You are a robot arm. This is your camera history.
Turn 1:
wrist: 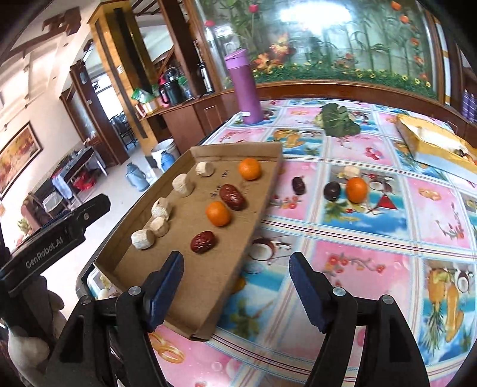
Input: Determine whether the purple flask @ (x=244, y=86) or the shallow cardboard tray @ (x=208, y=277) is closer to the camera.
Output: The shallow cardboard tray
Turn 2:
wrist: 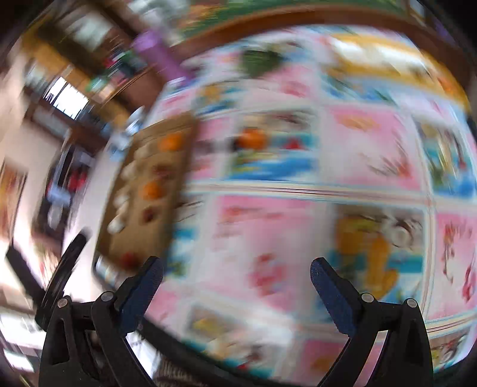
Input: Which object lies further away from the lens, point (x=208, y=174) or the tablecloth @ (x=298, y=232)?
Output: Point (x=208, y=174)
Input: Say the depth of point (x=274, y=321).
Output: 16.4 centimetres
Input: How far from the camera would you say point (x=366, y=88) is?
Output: 19.8 centimetres
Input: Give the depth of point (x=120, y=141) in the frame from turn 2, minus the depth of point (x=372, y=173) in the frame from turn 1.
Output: 223.1 centimetres
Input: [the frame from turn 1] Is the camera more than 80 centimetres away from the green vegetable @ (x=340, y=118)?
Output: No
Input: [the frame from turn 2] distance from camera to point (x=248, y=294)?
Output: 18.6 centimetres
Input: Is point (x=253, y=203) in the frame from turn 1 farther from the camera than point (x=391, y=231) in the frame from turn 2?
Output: Yes
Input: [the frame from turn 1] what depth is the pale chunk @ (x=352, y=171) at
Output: 22.1 centimetres
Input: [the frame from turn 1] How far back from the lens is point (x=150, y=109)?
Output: 160.7 centimetres
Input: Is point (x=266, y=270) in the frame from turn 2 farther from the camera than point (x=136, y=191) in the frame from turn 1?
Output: No
